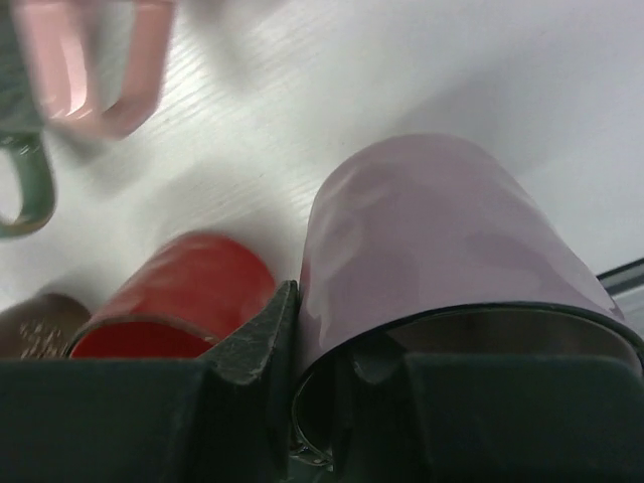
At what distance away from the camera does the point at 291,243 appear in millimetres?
228

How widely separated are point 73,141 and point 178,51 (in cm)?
7.6

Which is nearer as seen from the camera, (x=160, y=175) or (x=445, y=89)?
(x=445, y=89)

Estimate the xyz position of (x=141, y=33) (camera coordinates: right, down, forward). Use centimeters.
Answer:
(-6.5, -7.4, 14.1)

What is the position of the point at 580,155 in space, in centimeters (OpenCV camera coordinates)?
(13.0, -4.3, 20.0)

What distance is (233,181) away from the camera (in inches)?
8.35

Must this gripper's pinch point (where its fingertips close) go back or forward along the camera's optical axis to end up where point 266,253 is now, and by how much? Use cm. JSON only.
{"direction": "forward", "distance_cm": 8.2}

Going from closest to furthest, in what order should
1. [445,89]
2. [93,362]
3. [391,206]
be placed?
[93,362] → [391,206] → [445,89]

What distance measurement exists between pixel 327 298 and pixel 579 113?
0.558 feet

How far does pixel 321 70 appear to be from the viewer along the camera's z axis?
7.31 inches

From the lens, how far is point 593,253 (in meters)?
0.225

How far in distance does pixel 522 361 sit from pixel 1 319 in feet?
0.860

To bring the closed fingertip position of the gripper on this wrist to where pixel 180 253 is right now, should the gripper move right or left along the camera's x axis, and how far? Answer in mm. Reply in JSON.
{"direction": "left", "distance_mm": 69}

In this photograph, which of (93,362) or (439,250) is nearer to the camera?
(93,362)

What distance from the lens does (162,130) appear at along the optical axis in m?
0.201

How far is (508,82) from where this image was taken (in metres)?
0.185

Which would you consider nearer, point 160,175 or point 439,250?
point 439,250

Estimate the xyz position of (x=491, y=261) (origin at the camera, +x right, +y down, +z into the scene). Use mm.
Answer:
(38, 5, 89)

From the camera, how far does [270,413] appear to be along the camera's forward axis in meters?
0.063

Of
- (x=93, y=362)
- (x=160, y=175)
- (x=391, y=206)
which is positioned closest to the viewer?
(x=93, y=362)

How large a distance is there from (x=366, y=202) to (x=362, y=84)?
8.8 cm

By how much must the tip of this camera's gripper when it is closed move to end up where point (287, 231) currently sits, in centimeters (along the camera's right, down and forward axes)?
(-1.7, -2.3, 7.6)

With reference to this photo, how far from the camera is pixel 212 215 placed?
222 mm

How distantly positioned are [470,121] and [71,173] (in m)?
0.211

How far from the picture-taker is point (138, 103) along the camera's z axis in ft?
0.407

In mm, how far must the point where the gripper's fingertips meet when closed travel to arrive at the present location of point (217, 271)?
64

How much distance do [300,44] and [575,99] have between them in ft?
0.433
